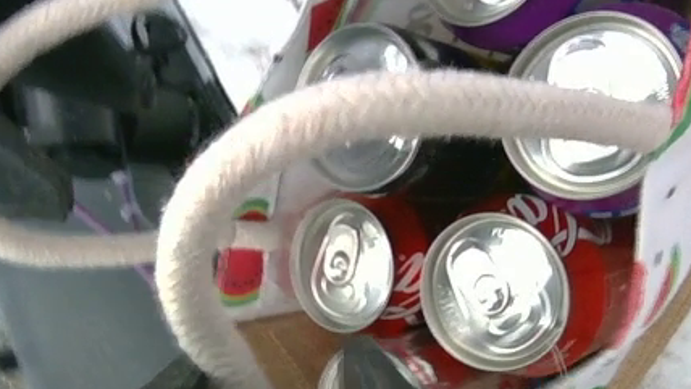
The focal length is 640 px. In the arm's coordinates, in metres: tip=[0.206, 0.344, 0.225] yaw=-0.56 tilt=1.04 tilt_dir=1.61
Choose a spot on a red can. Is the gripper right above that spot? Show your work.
Red can: at (525, 278)
Going straight down, the gripper lands at: (477, 299)
Error right in the picture ≈ 0.016 m
Error up in the picture ≈ 0.008 m
Picture right, in the arm's axes = (cos(yaw), sin(yaw)) = (cos(-0.56), sin(-0.56)) = (0.847, -0.531)
Picture up, in the arm's axes = (-sin(yaw), cos(yaw)) = (0.531, 0.847)
Move = error right · picture right + error up · picture up = 0.016 · (0.847, -0.531) + 0.008 · (0.531, 0.847) = (0.018, -0.002) m
New position = tip + move = (0.206, 0.344) + (0.018, -0.002) = (0.224, 0.342) m
Length of the move = √(0.018² + (-0.002)²) = 0.018 m
Lined up (within 0.02 m)? 0.018 < 0.02, so yes
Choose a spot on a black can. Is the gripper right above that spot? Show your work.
Black can: at (422, 168)
Going straight down, the gripper lands at: (477, 299)
Error right in the picture ≈ -0.010 m
Error up in the picture ≈ 0.044 m
Picture right, in the arm's axes = (cos(yaw), sin(yaw)) = (cos(-0.56), sin(-0.56)) = (0.847, -0.531)
Picture up, in the arm's axes = (-sin(yaw), cos(yaw)) = (0.531, 0.847)
Move = error right · picture right + error up · picture up = -0.010 · (0.847, -0.531) + 0.044 · (0.531, 0.847) = (0.015, 0.043) m
New position = tip + move = (0.206, 0.344) + (0.015, 0.043) = (0.221, 0.387) m
Length of the move = √(0.015² + 0.043²) = 0.046 m
Lined up (within 0.02 m)? 0.046 ≥ 0.02, so no
